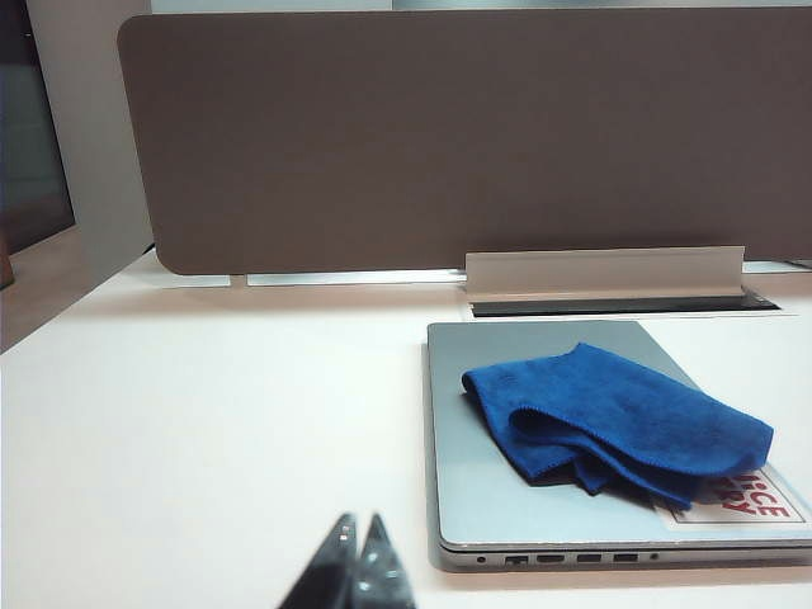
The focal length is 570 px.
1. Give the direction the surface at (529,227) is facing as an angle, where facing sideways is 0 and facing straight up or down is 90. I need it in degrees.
4
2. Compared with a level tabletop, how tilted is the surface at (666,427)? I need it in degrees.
22
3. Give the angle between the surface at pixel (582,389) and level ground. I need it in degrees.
10
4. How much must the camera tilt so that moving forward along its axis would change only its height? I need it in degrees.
69
